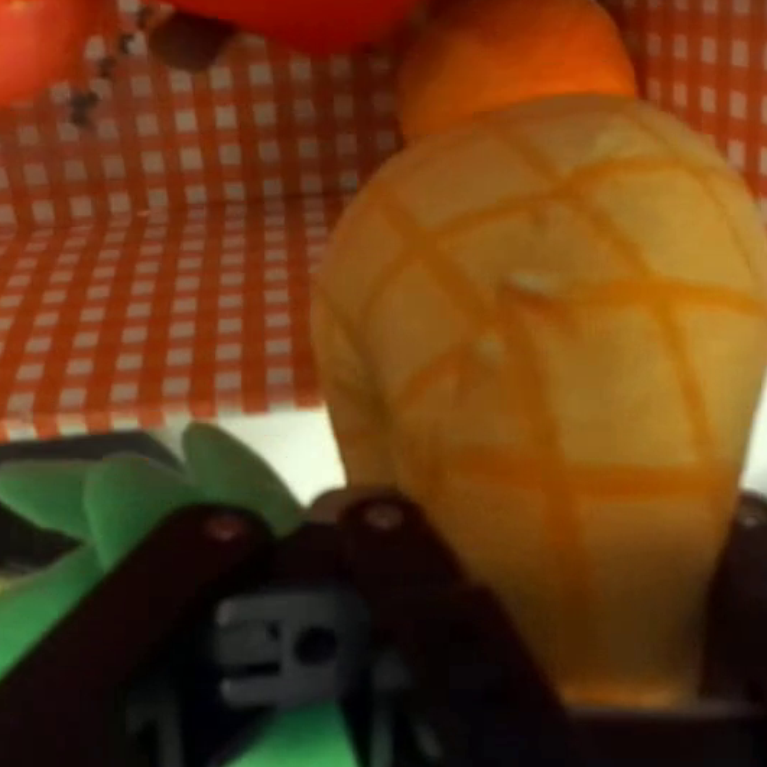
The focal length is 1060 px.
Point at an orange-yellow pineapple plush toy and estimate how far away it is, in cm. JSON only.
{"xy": [556, 347], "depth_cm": 11.9}
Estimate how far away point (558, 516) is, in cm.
11.9
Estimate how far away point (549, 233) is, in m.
0.124
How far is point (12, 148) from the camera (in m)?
0.285
